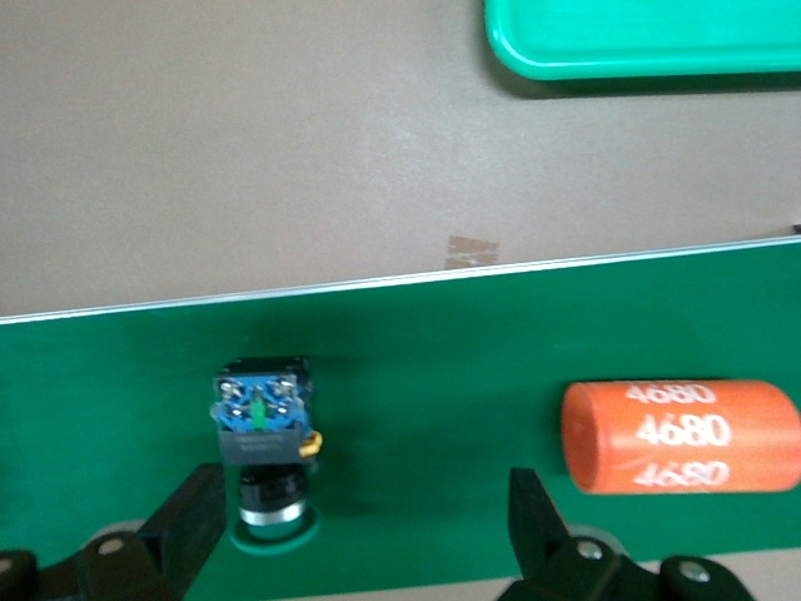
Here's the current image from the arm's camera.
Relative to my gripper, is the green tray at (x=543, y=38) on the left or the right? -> right
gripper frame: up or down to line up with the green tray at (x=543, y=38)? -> up
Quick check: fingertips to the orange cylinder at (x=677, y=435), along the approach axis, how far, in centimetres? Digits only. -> 2.6
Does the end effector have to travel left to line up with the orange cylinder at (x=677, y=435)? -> no
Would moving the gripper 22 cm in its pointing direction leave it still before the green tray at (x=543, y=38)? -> no
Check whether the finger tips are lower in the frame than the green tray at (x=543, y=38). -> yes
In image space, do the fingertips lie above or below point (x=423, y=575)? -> above
